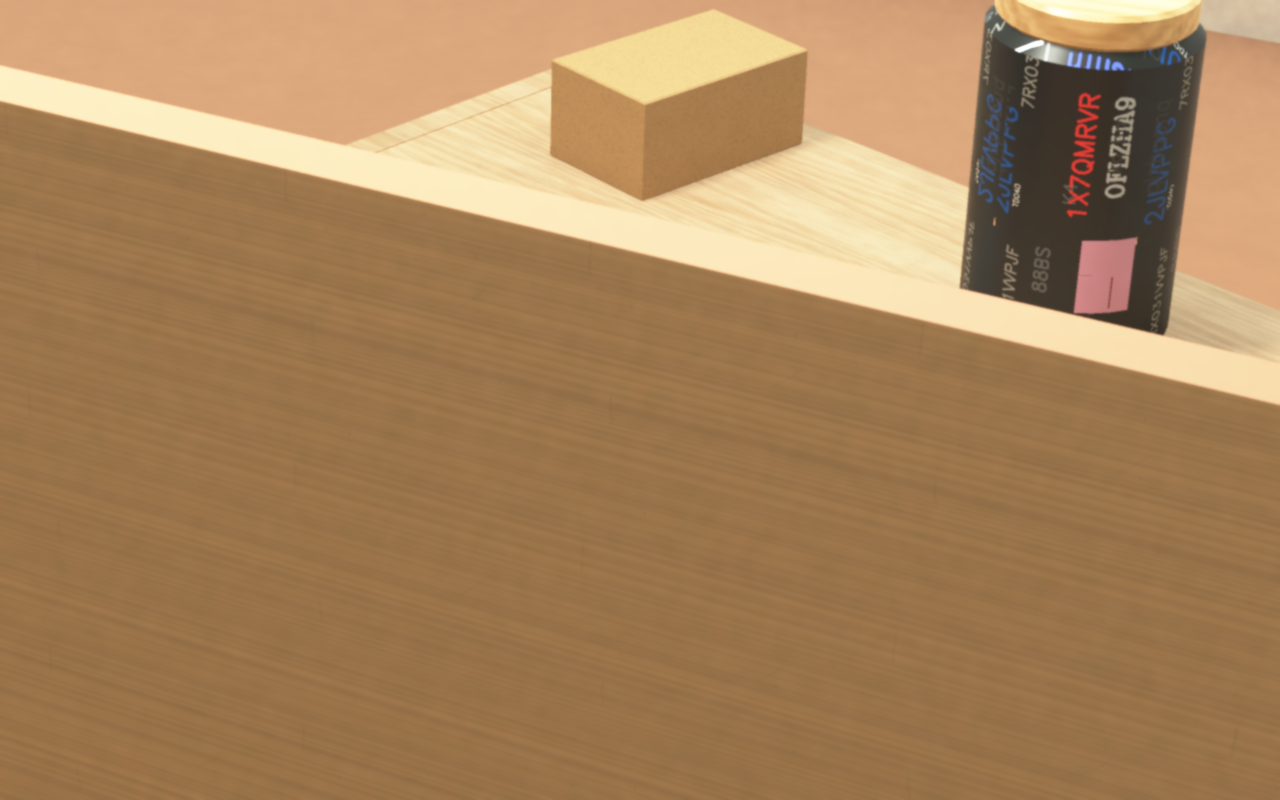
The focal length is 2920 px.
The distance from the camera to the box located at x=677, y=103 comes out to 1.31 m.
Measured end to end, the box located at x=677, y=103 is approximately 0.12 m.
